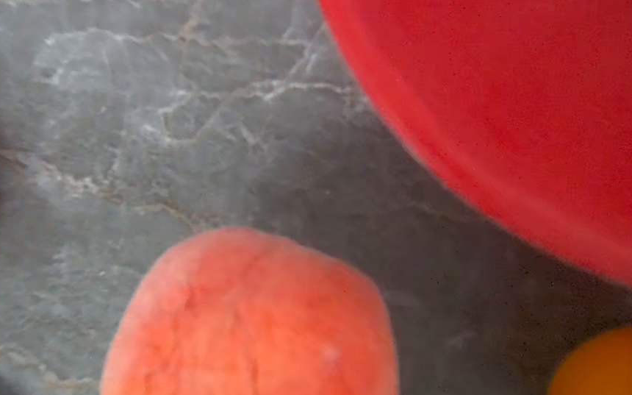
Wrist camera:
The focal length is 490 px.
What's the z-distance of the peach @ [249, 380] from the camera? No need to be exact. I'd estimate 57 mm.
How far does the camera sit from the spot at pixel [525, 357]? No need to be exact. I'd estimate 107 mm.
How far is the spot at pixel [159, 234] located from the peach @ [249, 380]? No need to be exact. They're about 63 mm apart.
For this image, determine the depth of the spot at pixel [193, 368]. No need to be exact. Looks like 58 mm.
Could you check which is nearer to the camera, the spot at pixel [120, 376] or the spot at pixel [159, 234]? The spot at pixel [120, 376], it seems.
